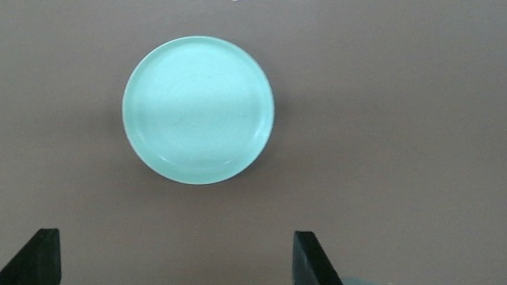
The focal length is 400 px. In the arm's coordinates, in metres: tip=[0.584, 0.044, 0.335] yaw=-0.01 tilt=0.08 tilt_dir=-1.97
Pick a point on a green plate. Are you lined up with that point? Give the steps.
Green plate: at (198, 110)
Spot straight below the gripper: (202, 97)
Gap right in the picture ≈ -0.006 m
Gap up in the picture ≈ -0.017 m
Picture right, in the arm's axes = (cos(yaw), sin(yaw)) = (cos(-0.01), sin(-0.01)) = (1.000, -0.010)
Picture up, in the arm's axes = (-sin(yaw), cos(yaw)) = (0.010, 1.000)
Move = gap right × picture right + gap up × picture up = -0.006 × (1.000, -0.010) + (-0.017) × (0.010, 1.000) = (-0.006, -0.017) m
Goal = tip + move = (0.584, 0.044) + (-0.006, -0.017) = (0.578, 0.027) m
Length of the move = √((-0.006)² + (-0.017)²) = 0.018 m
Lined up (within 0.02 m)? 0.018 < 0.02, so yes
